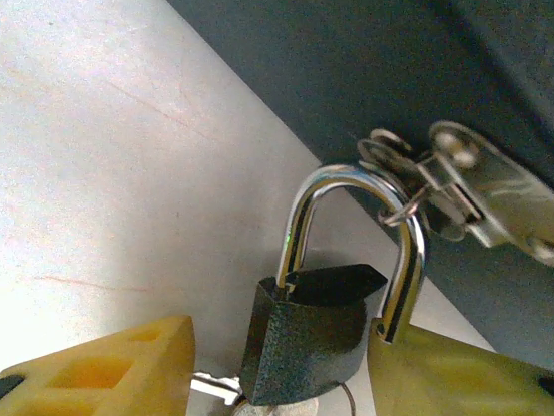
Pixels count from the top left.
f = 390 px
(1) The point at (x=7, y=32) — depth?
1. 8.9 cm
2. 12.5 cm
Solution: 1. 8.9 cm
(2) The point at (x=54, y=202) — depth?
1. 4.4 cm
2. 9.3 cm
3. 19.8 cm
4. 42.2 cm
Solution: 2. 9.3 cm
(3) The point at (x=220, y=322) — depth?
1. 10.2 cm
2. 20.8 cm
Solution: 1. 10.2 cm
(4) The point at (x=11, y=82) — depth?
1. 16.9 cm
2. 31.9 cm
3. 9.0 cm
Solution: 3. 9.0 cm
